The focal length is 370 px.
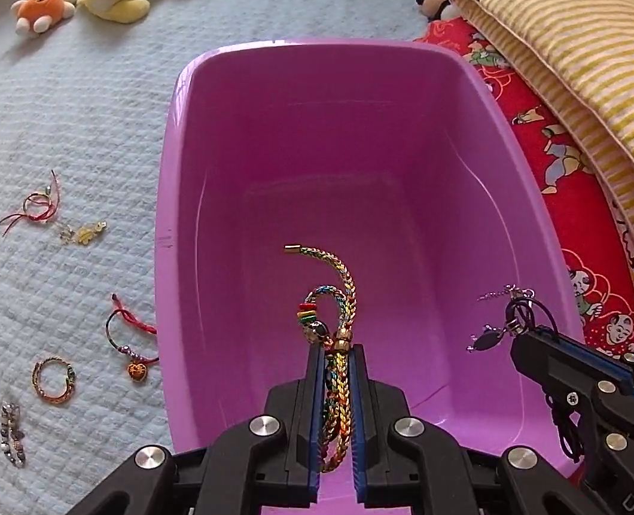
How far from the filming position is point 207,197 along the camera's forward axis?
288mm

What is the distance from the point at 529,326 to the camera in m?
0.133

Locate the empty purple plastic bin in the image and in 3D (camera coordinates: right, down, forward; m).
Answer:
[336,61], at (0.015, -0.168, 0.282)

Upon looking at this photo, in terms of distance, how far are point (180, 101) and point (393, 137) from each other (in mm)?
230

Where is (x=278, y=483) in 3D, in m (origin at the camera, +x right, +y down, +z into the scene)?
(-0.009, 0.047, 0.066)

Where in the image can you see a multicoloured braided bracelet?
(336,300)

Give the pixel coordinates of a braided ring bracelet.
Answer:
(53, 381)

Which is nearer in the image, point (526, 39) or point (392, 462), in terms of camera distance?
point (392, 462)

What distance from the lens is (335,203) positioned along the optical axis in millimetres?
425

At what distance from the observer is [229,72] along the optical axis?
0.269 meters

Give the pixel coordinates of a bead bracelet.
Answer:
[11, 435]

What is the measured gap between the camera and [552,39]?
8.08 inches

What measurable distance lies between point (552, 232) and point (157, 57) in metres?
0.581

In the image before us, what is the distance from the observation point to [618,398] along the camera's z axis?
82mm

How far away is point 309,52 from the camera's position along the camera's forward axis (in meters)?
0.272

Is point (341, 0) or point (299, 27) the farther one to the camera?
point (341, 0)

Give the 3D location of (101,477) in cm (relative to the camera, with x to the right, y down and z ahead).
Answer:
(-23.2, 23.0, 28.8)

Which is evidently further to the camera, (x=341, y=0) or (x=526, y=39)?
(x=341, y=0)

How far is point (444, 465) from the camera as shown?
65mm

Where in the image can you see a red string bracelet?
[130, 336]

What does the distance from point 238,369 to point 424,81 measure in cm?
31.3

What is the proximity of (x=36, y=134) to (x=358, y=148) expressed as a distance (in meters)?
0.479
